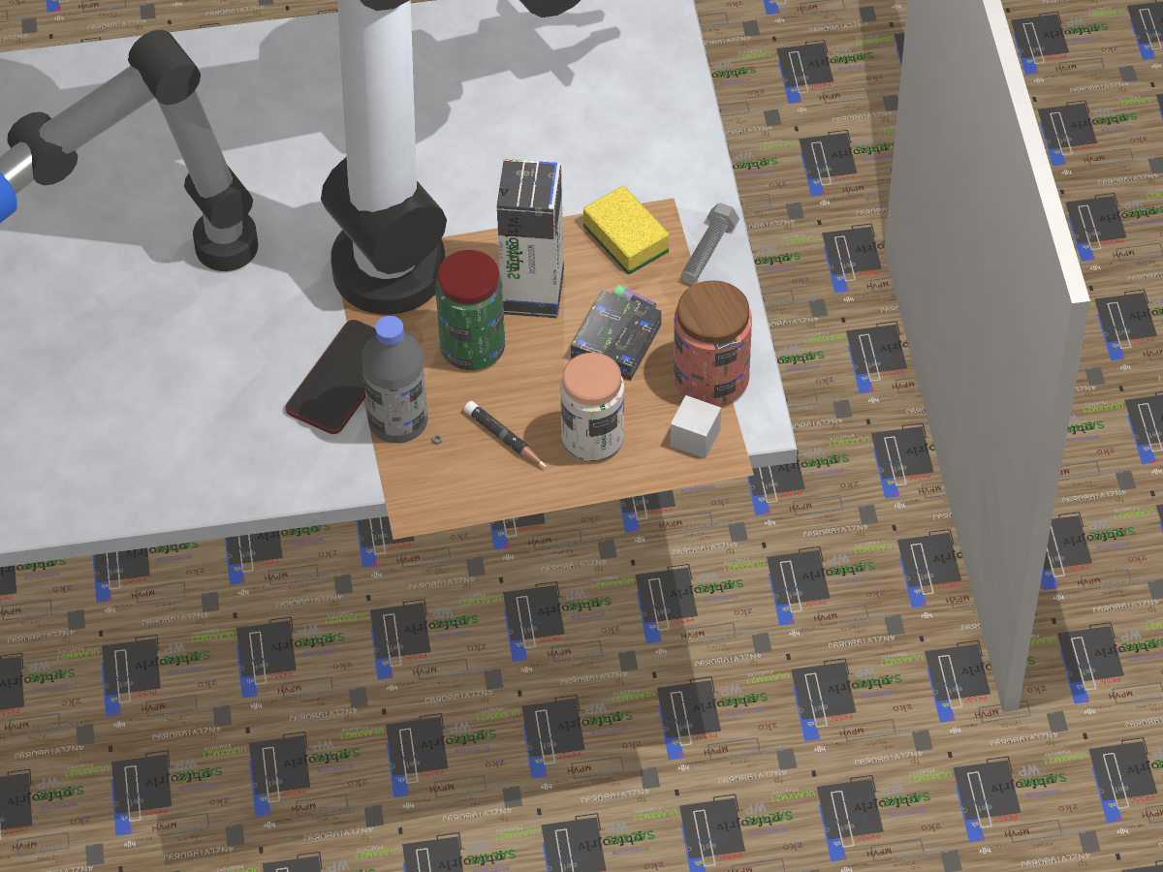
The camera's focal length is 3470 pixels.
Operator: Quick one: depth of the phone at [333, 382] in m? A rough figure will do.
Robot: 3.9
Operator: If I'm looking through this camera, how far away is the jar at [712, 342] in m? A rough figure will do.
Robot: 3.8
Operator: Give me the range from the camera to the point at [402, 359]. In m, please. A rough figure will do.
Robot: 3.8
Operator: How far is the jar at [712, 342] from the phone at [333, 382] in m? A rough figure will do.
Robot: 0.4
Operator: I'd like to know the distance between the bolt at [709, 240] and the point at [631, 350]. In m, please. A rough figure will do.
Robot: 0.2
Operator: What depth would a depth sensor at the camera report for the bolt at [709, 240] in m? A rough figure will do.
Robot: 4.0
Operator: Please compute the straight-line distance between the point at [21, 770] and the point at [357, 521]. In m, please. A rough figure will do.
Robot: 0.6
